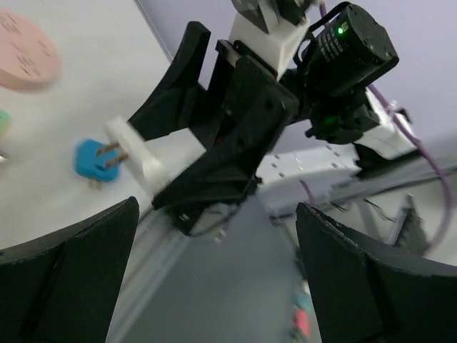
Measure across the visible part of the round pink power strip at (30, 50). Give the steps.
True size ≈ 9.2 cm
Edge pixels: (30, 22), (30, 90)
Size in pixels = 90 - 22 = 68 px
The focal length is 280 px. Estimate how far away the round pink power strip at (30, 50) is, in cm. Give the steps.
Distance from the camera = focal length × true size / size in pixels = 280 × 9.2 / 68 = 37.9 cm
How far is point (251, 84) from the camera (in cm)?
20.7
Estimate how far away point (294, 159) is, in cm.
51.4
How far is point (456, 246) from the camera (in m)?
0.856
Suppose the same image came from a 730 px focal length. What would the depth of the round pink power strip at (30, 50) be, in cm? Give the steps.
Distance from the camera = focal length × true size / size in pixels = 730 × 9.2 / 68 = 98.8 cm
